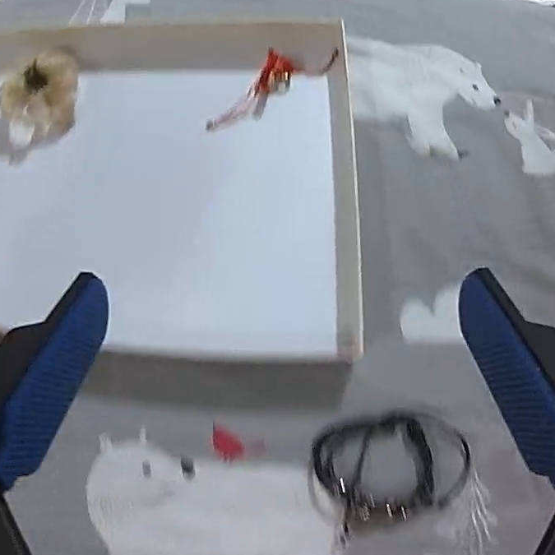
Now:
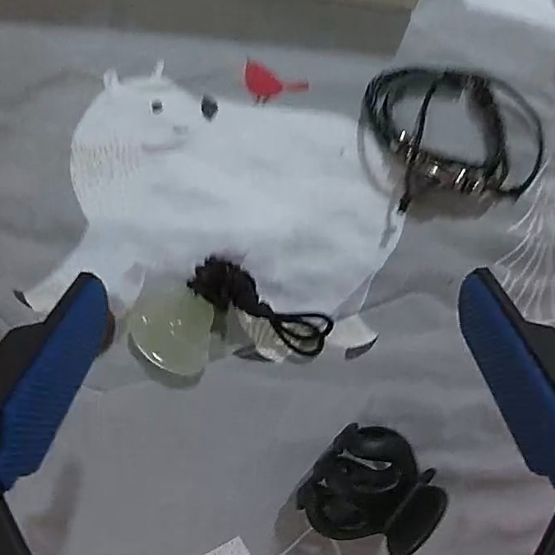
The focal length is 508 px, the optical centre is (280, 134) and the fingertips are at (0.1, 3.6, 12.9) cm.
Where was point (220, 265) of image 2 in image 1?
out of view
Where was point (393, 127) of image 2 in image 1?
[335, 478]
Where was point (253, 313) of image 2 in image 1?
out of view
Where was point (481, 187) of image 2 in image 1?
[410, 507]
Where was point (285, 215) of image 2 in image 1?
[256, 541]
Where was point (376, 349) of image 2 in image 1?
out of view
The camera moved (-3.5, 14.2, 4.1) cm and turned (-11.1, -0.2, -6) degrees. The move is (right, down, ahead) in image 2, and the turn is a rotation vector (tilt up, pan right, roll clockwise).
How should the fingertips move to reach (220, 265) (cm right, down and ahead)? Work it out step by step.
Same point in image 1: out of view, so can't triangulate
Depth by eye: about 18.9 cm
Right of the camera = (x - centre x) * depth / focal length = (220 - 280) * 18.9 / 508 = -2.2 cm
Down from the camera = (y - centre y) * depth / focal length = (265 - 134) * 18.9 / 508 = 4.9 cm
Offset = (right, down, depth) - fingertips = (-2.2, 4.9, 18.9) - (0.1, 3.6, 12.9) = (-2.3, 1.3, 6.0) cm
Between the fingers? no
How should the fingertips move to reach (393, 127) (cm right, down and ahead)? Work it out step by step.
Same point in image 1: (335, 478)
Lens distortion: too large to triangulate
Depth by eye: about 21.5 cm
Right of the camera = (x - centre x) * depth / focal length = (393 - 280) * 21.5 / 508 = 4.8 cm
Down from the camera = (y - centre y) * depth / focal length = (127 - 134) * 21.5 / 508 = -0.3 cm
Offset = (right, down, depth) - fingertips = (4.8, -0.3, 21.5) - (0.1, 3.6, 12.9) = (4.7, -3.9, 8.6) cm
Between the fingers? no
